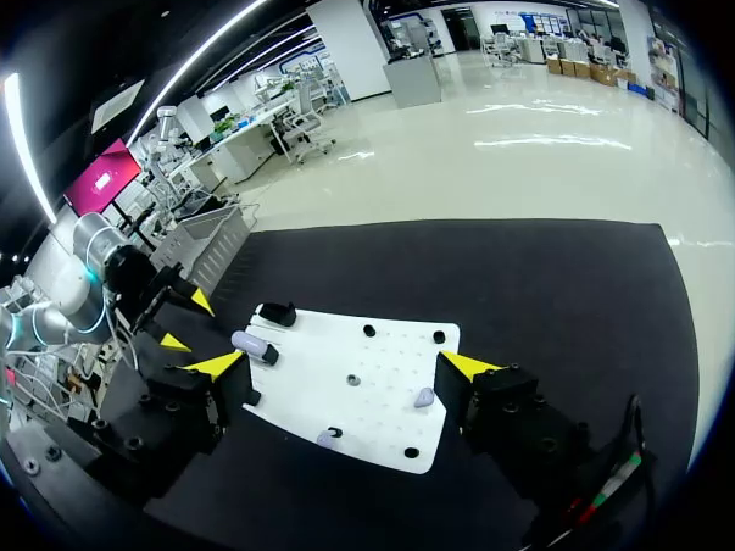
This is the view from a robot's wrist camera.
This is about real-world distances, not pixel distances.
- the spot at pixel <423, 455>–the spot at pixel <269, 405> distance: 18.6 centimeters.
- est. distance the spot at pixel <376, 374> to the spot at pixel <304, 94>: 333.2 centimeters.
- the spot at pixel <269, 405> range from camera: 26.8 centimeters.
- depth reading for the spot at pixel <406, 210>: 168.9 centimeters.
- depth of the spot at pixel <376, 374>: 25.9 centimeters.
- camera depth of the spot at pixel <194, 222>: 62.8 centimeters.
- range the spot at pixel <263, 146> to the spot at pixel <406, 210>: 317.8 centimeters.
